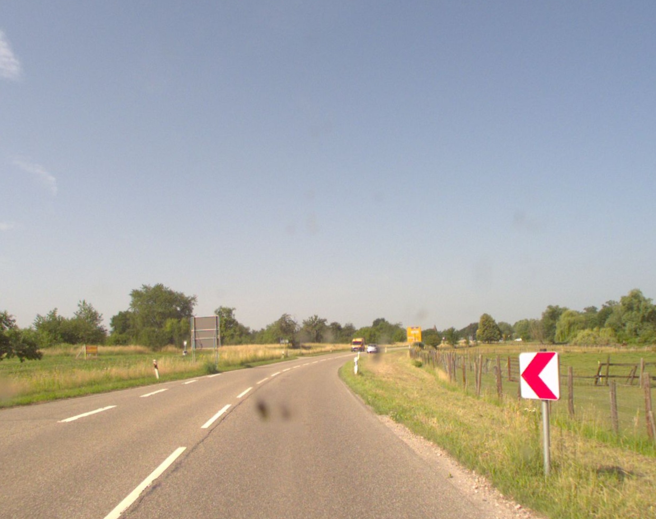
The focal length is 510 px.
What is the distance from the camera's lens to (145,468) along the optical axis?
19.7ft

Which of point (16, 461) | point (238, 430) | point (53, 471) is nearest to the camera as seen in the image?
point (53, 471)

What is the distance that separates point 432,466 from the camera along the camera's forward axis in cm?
630

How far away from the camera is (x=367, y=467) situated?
612cm

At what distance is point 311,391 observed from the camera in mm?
17107

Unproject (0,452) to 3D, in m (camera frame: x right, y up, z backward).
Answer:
(-5.00, -2.83, -6.97)

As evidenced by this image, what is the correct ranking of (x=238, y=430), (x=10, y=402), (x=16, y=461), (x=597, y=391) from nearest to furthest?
1. (x=16, y=461)
2. (x=238, y=430)
3. (x=10, y=402)
4. (x=597, y=391)

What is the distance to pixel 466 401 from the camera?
53.5 ft

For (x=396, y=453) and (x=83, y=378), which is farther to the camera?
(x=83, y=378)

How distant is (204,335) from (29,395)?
22.7 metres

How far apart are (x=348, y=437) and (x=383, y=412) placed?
10.7 ft

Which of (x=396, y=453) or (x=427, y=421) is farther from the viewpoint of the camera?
(x=427, y=421)

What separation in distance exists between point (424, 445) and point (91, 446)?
17.1ft

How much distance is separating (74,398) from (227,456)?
12290 mm

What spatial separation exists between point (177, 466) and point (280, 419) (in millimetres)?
4363

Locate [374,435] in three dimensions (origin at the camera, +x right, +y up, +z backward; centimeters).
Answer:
(76, -294, -849)

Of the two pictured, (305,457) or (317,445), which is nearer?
(305,457)

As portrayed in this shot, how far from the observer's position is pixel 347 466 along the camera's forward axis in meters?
6.25

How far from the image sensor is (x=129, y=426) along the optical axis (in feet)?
30.8

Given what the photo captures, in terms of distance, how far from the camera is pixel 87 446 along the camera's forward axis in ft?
24.5

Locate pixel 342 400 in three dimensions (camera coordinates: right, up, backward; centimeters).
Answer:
(36, -388, -1399)

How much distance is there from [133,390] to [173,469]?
46.8 ft

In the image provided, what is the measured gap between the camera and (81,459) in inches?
254
